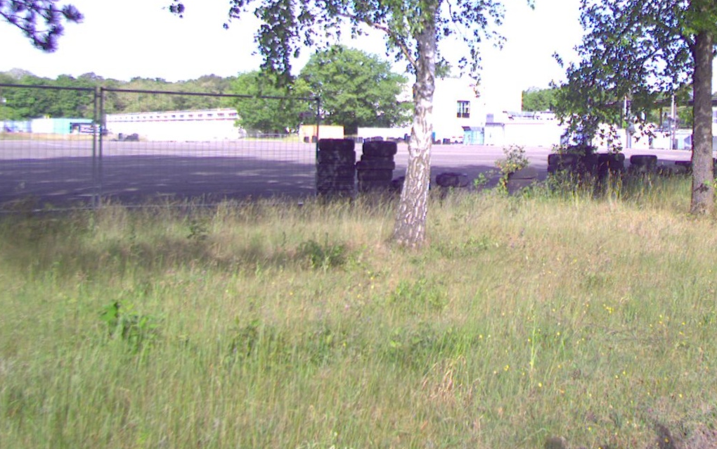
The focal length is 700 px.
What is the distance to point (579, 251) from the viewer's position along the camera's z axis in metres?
6.70

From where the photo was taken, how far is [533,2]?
1124 cm

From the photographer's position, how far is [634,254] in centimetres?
683

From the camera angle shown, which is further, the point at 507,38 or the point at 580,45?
the point at 580,45

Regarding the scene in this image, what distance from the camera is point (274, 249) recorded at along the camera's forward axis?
712cm

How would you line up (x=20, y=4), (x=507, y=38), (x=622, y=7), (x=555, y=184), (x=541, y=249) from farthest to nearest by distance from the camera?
(x=555, y=184), (x=622, y=7), (x=507, y=38), (x=20, y=4), (x=541, y=249)

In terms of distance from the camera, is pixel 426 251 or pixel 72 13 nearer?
pixel 426 251

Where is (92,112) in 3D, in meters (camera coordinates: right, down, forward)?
(-4.03, -1.68, 11.40)

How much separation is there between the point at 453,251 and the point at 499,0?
454 centimetres

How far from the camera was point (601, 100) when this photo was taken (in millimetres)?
12771

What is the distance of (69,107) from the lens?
37.2ft

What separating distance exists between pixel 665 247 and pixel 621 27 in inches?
209

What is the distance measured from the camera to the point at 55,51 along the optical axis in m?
9.28

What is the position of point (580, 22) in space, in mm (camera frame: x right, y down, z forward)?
(4408, -3855, 13137)

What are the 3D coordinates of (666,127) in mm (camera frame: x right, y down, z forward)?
(5663, -1679, 12079)

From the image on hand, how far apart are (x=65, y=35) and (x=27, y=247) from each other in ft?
11.7

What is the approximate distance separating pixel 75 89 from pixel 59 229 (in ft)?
12.1

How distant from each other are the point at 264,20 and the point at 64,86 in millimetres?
4841

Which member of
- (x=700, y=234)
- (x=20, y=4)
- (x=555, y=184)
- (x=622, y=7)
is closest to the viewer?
(x=700, y=234)

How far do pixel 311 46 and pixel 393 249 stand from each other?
10.5 feet

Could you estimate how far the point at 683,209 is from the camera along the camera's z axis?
9915 mm

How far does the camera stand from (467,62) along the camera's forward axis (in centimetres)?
972

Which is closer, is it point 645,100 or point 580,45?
point 645,100
